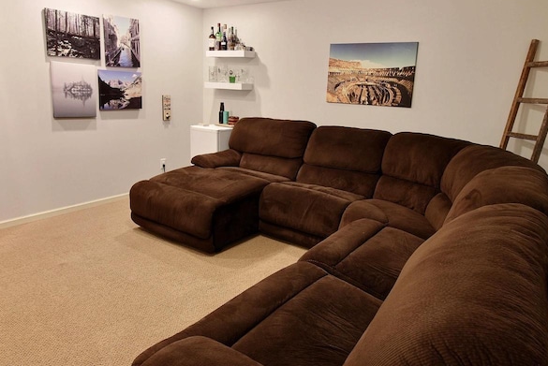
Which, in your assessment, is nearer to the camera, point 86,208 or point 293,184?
point 293,184

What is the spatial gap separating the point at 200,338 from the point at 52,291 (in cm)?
172

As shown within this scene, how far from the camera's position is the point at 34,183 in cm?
371

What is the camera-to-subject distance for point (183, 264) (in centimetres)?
289

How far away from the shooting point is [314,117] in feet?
14.8

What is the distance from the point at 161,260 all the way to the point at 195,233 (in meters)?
0.32

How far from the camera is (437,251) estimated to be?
1.01 m

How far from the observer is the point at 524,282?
0.78 meters

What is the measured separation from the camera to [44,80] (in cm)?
362

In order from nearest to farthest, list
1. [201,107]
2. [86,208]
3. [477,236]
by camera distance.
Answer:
1. [477,236]
2. [86,208]
3. [201,107]

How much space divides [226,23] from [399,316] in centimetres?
494

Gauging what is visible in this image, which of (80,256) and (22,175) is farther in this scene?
(22,175)

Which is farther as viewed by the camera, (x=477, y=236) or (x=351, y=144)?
(x=351, y=144)

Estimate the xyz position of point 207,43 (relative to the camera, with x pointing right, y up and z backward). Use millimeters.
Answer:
(-920, 1932, -5233)

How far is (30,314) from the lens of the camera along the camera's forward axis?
87.4 inches

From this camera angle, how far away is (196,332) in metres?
1.33

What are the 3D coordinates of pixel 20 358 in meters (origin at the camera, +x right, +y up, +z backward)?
(-1.24, -0.85, -1.88)

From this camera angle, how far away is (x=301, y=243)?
10.7 ft

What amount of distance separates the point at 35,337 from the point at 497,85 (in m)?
3.92

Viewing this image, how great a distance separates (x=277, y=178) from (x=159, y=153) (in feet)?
6.45

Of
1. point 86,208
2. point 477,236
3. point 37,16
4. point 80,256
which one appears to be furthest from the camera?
point 86,208

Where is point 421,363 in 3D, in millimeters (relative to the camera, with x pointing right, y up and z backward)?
(238, -292, -618)

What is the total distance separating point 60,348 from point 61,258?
3.75 ft
